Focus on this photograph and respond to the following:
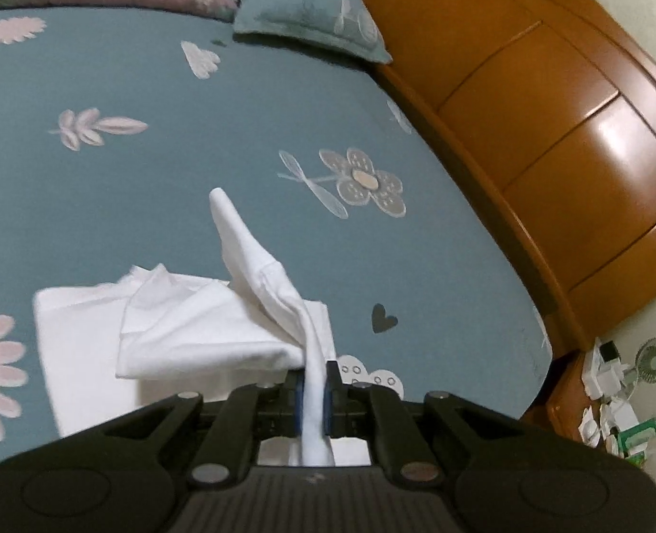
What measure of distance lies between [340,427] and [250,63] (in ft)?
2.29

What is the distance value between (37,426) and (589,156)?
36.23 inches

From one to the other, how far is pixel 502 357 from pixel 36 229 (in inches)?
24.46

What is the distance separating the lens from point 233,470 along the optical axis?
6.1cm

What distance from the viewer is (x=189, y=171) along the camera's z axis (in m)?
0.38

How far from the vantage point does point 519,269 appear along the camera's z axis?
701 mm

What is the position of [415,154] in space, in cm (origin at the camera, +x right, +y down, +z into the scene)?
(19.1, -24.8, 75.0)

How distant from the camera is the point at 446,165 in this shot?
801 millimetres

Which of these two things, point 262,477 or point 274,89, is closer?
point 262,477

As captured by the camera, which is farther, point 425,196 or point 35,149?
point 425,196

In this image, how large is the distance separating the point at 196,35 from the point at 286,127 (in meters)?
0.33

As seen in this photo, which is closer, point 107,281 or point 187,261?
point 107,281

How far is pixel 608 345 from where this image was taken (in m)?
0.67

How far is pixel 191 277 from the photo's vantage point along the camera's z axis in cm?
30.4

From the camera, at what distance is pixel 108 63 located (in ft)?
1.35

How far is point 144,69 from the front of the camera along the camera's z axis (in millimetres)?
445

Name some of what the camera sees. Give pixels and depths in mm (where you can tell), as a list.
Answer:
- wooden headboard (558, 144): 624 mm
- teal pillow (310, 15): 689 mm
- teal flowered bedsheet (80, 192): 289 mm
- white garment (185, 330)

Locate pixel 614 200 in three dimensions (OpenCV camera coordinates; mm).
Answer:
(583, -146, 554)
